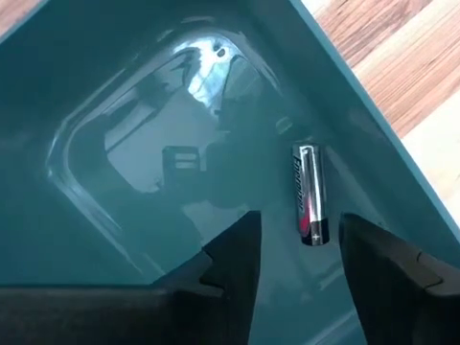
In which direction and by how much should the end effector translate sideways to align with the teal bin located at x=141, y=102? Close to 7 cm left.
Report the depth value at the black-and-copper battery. Estimated at 14 cm.
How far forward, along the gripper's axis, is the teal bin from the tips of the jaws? 5 cm more.
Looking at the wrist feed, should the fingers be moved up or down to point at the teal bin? Move up in the image.
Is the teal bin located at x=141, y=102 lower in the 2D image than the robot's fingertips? No.
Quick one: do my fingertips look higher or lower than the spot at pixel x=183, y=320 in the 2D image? In the 2D image, the fingertips appear higher than the spot at pixel x=183, y=320.
